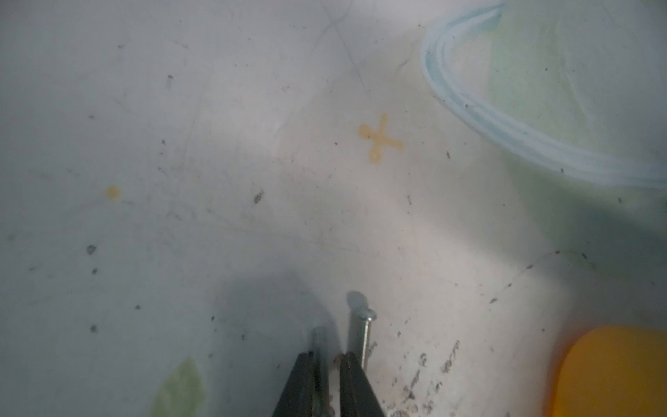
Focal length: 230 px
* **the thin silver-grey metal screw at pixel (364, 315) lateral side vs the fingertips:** right
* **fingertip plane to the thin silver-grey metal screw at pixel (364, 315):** 0.013 m
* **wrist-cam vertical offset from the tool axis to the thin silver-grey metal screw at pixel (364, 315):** up by 0.007 m
